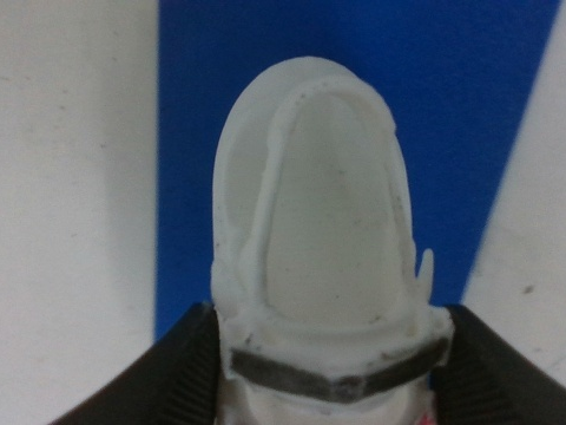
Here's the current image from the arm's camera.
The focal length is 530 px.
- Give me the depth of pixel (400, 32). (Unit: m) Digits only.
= 0.135
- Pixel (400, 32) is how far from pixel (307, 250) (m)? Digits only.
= 0.060
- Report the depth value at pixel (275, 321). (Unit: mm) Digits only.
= 119
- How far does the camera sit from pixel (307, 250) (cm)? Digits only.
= 13.4
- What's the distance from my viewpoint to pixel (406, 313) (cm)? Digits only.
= 11.5
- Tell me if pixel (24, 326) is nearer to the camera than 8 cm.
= No
